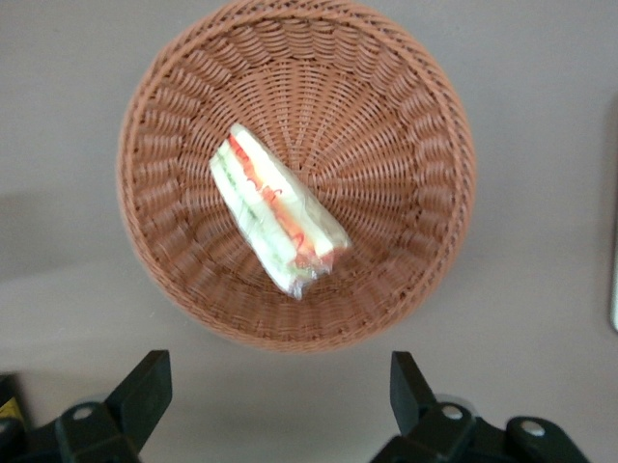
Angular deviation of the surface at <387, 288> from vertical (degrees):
33
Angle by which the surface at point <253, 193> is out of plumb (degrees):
47
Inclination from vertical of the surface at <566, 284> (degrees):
90
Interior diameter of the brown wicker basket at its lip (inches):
10.8
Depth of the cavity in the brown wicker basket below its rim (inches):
1.7
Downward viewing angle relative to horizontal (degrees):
76
